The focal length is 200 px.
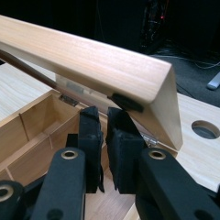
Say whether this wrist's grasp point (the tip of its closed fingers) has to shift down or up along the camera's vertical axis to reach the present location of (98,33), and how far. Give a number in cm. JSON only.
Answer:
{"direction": "up", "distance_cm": 69.5}

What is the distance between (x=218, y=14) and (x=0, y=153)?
1.810 meters

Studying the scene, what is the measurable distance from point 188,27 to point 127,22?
0.561 metres

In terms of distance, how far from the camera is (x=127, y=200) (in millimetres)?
276

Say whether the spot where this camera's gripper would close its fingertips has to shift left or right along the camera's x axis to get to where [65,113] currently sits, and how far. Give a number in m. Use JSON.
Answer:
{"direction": "left", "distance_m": 0.073}

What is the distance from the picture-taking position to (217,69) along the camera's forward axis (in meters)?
1.786

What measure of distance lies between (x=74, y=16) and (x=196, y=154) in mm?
1506

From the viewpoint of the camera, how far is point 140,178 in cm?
7.6

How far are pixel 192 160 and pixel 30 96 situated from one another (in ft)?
1.164

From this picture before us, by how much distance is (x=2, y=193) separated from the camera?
55 millimetres

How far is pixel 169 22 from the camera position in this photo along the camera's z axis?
6.304ft

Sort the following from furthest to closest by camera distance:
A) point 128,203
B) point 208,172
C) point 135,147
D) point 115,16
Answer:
point 115,16 → point 208,172 → point 128,203 → point 135,147

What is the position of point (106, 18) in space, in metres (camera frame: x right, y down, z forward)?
(-0.030, -0.769, 1.683)

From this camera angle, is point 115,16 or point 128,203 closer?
point 128,203

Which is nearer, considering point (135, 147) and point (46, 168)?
point (135, 147)

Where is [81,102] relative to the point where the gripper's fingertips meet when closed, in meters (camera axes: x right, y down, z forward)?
(-0.042, -0.019, 0.207)

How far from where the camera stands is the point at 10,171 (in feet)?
0.761

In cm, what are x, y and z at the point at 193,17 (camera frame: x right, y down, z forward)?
(68.1, -76.5, 174.2)

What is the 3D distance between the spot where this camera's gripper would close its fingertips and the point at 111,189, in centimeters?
20.4

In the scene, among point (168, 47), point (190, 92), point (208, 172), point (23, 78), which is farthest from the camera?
point (168, 47)

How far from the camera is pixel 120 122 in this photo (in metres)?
0.089

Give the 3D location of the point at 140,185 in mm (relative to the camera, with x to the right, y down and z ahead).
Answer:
(11, 28, 76)

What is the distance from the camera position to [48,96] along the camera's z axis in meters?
0.333

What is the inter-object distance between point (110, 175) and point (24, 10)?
1.256 metres

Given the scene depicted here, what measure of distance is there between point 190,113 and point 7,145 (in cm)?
35.3

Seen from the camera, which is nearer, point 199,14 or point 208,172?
point 208,172

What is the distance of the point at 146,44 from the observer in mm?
1865
